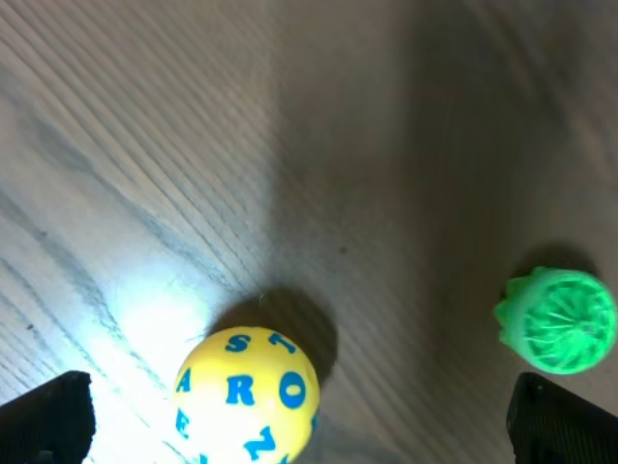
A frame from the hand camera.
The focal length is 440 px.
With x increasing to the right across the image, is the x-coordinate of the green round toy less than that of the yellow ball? No.
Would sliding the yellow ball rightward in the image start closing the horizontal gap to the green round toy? Yes.
